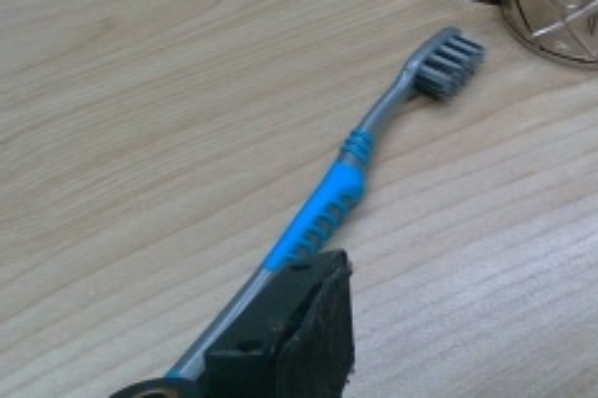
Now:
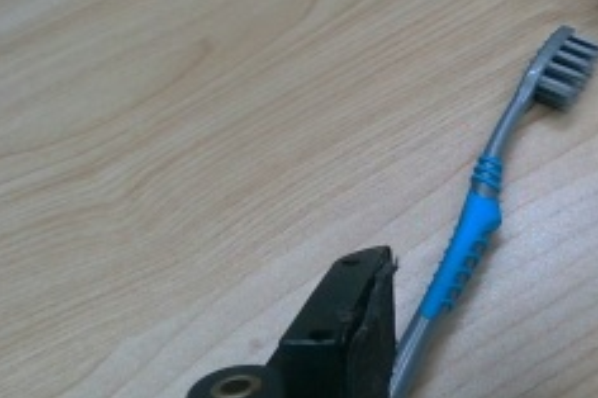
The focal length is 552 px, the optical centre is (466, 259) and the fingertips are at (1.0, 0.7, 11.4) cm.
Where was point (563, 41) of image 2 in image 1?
[448, 38]
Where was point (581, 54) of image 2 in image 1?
[464, 50]
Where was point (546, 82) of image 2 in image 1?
[426, 72]
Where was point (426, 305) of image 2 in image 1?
[270, 258]
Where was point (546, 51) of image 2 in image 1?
[429, 45]
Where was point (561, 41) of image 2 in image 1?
[445, 38]
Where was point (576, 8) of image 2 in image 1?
[471, 19]
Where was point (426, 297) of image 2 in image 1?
[272, 251]
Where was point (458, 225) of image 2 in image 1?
[317, 188]
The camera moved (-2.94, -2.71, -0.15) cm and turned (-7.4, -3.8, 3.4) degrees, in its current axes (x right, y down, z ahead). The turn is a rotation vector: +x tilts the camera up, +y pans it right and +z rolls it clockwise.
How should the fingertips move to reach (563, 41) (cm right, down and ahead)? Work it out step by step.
In image 1: (448, 38)
Lens distortion: small
With the camera's turn undone = (448, 38) rotated by (7.4, 3.8, -3.4) degrees = (469, -49)
Shift in x = 469 - 563 = -94 px
Pixels from centre = 469 - 466 = 3 px
Depth = (focal length * move right - pixels from centre * move ahead) / shift = (552 * (-2.94) - 3 * (-0.15)) / (-94) = (-1622.88 - (-0.45)) / (-94) = -1622.43 / (-94) = 17.3 cm
Right of the camera = (x - centre x) * depth / focal length = (563 - 466) * 17.3 / 552 = 3.0 cm
Down from the camera = (y - centre y) * depth / focal length = (41 - 259) * 17.3 / 552 = -6.8 cm
From the fingertips = (right, down, depth) - fingertips = (3.0, -6.8, 17.3) - (1.0, 0.7, 11.4) = (2.0, -7.5, 5.9) cm
Would closing now pinch that exact spot? no
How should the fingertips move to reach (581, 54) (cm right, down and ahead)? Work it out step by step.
In image 1: (464, 50)
Lens distortion: small
With the camera's turn undone = (464, 50) rotated by (7.4, 3.8, -3.4) degrees = (486, -37)
Shift in x = 486 - 581 = -95 px
Pixels from centre = 486 - 466 = 20 px
Depth = (focal length * move right - pixels from centre * move ahead) / shift = (552 * (-2.94) - 20 * (-0.15)) / (-95) = (-1622.88 - (-3)) / (-95) = -1619.88 / (-95) = 17.1 cm
Right of the camera = (x - centre x) * depth / focal length = (581 - 466) * 17.1 / 552 = 3.6 cm
Down from the camera = (y - centre y) * depth / focal length = (54 - 259) * 17.1 / 552 = -6.4 cm
From the fingertips = (right, down, depth) - fingertips = (3.6, -6.4, 17.1) - (1.0, 0.7, 11.4) = (2.6, -7.1, 5.7) cm
Would closing now pinch that exact spot? no
